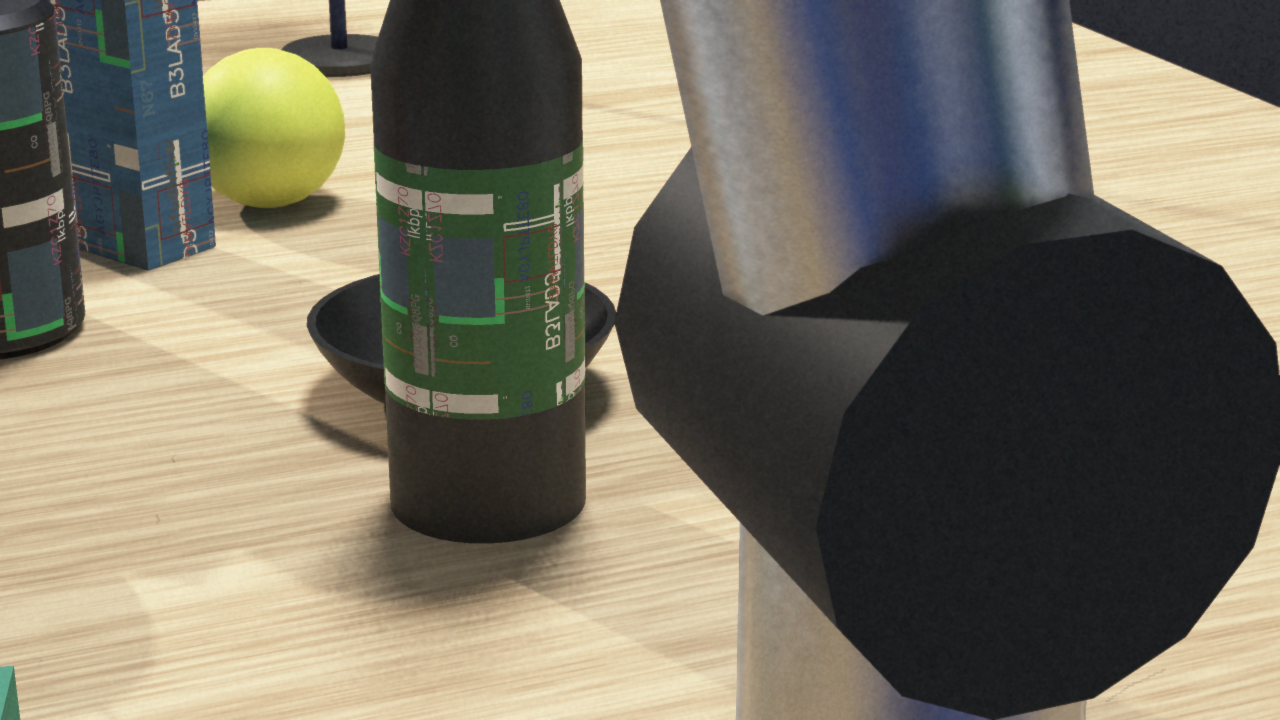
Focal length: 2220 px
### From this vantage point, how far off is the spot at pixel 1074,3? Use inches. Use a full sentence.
The distance between the lens and the spot at pixel 1074,3 is 142.7 inches.

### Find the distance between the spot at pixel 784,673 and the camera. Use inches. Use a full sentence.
The distance from the camera to the spot at pixel 784,673 comes out to 14.8 inches.

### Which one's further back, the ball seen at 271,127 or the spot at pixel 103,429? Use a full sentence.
Comparing the spot at pixel 103,429 and the ball seen at 271,127, the more distant object is the ball seen at 271,127.

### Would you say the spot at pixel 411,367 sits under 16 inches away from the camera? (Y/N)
N

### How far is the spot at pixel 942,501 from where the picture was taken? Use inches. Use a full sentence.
The spot at pixel 942,501 appears at a camera distance of 13.0 inches.

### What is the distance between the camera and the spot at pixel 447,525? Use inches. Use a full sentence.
From the viewpoint of this photo, the spot at pixel 447,525 is 25.7 inches away.

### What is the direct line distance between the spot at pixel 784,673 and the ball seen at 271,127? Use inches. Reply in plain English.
Straight-line distance, the spot at pixel 784,673 to the ball seen at 271,127: 22.6 inches.

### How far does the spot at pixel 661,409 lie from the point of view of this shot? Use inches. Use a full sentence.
The camera is separated from the spot at pixel 661,409 by 15.4 inches.

